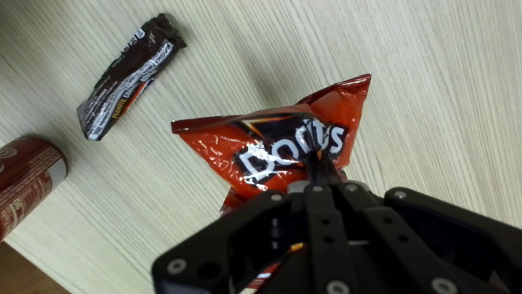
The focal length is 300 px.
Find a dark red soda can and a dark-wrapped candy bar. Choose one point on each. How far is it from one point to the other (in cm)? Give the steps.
Dark red soda can: pixel (30, 184), depth ≈ 24.5 cm
Dark-wrapped candy bar: pixel (128, 79), depth ≈ 24.6 cm
Offset in the image plane ≈ 11.7 cm
Depth offset = 24.6 - 24.5 = 0.1 cm
Total distance = sqrt(offset in the image plane^2 + depth offset^2) = sqrt(11.7^2 + 0.1^2) = 11.7 cm
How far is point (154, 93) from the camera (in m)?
0.278
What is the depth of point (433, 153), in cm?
32.1
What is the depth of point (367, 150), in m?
0.316
